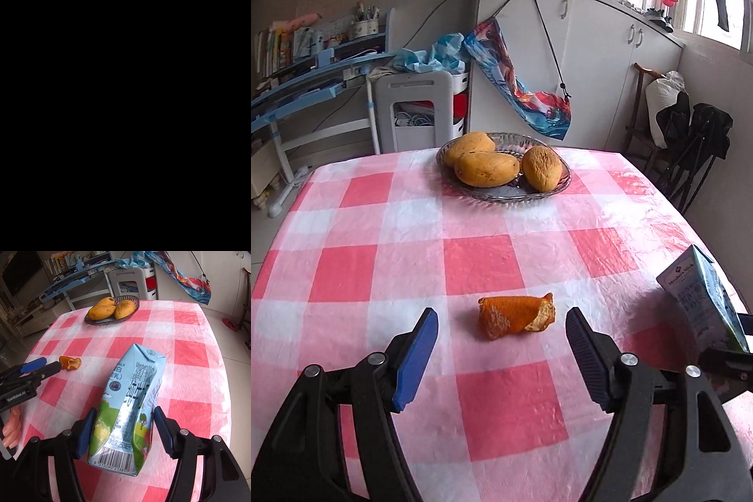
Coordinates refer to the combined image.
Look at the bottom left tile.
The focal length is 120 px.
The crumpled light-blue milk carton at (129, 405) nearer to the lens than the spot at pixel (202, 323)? Yep
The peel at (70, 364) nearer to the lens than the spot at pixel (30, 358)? Yep
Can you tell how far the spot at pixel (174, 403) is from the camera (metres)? Approximately 0.132 metres
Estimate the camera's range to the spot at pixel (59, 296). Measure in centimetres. Approximately 113.9 centimetres
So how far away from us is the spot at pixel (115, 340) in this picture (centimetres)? Approximately 22.1 centimetres
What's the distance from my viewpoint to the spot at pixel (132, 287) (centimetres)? Approximately 83.8 centimetres
